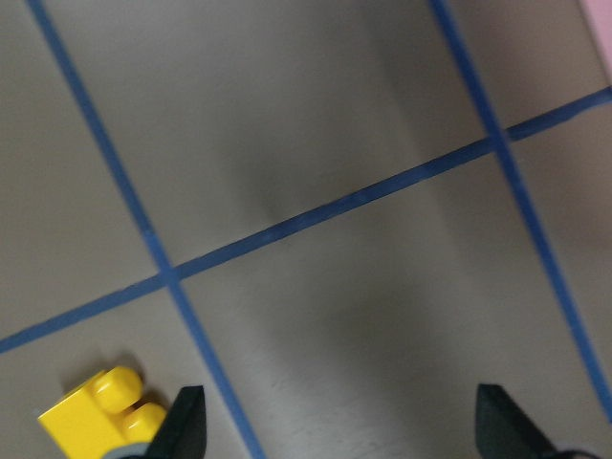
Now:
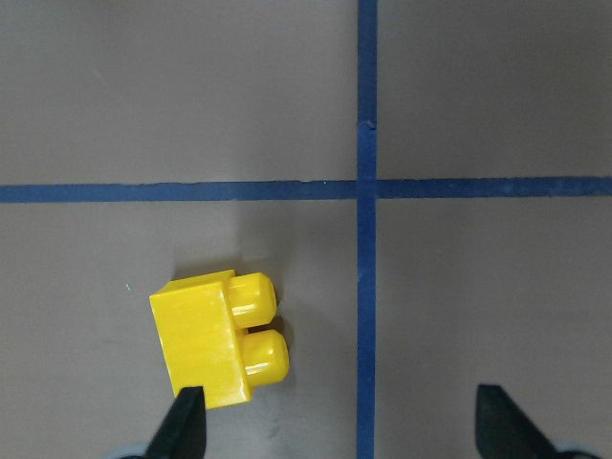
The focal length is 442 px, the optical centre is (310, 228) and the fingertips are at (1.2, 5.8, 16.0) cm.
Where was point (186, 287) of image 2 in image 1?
[62, 398]
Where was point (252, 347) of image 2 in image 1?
[130, 424]
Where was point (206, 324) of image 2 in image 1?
[86, 422]
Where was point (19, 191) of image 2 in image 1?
out of view
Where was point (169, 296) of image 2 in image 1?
[52, 412]
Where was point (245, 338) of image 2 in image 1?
[126, 418]
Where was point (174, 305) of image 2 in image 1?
[58, 417]
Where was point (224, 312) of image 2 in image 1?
[94, 409]
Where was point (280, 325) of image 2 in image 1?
[153, 394]
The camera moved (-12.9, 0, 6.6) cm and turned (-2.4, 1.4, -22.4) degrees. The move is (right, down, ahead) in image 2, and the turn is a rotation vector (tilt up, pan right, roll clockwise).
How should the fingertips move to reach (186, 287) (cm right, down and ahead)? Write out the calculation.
Same point in image 1: (62, 398)
Lens distortion: small
Without the rotation = (62, 398) rotated by (2.4, -1.4, 22.4) degrees = (7, 271)
Disparity in x = 7 − 186 = -179 px
Pixels from centre = 7 − 310 = -303 px
Depth = (focal length × move right − pixels from centre × move ahead) / disparity = (442 × (-12.9) − (-303) × 6.6) / (-179) = (-5701.8 − (-1999.8)) / (-179) = -3702 / (-179) = 20.7 cm
Right of the camera = (x − centre x) × depth / focal length = (186 − 310) × 20.7 / 442 = -5.8 cm
Down from the camera = (y − centre y) × depth / focal length = (287 − 228) × 20.7 / 442 = 2.8 cm
Offset = (right, down, depth) − fingertips = (-5.8, 2.8, 20.7) − (1.2, 5.8, 16.0) = (-7.0, -3.0, 4.7) cm
Between the fingers? no
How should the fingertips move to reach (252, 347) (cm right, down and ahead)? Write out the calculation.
Same point in image 1: (130, 424)
Lens distortion: small
Without the rotation = (130, 424) rotated by (2.4, -1.4, 22.4) degrees = (62, 320)
Disparity in x = 62 − 252 = -190 px
Pixels from centre = 62 − 310 = -248 px
Depth = (focal length × move right − pixels from centre × move ahead) / disparity = (442 × (-12.9) − (-248) × 6.6) / (-190) = (-5701.8 − (-1636.8)) / (-190) = -4065 / (-190) = 21.4 cm
Right of the camera = (x − centre x) × depth / focal length = (252 − 310) × 21.4 / 442 = -2.8 cm
Down from the camera = (y − centre y) × depth / focal length = (347 − 228) × 21.4 / 442 = 5.8 cm
Offset = (right, down, depth) − fingertips = (-2.8, 5.8, 21.4) − (1.2, 5.8, 16.0) = (-4.0, 0.0, 5.4) cm
Between the fingers? no
